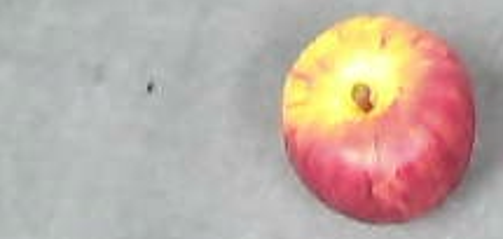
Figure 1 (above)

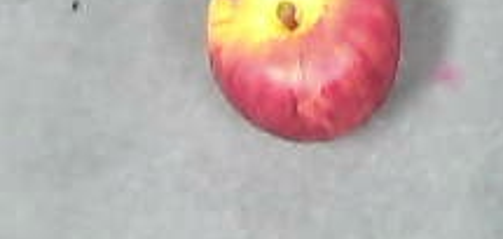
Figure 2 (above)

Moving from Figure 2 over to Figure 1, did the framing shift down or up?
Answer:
Up.
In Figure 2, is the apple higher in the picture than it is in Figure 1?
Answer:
Yes.
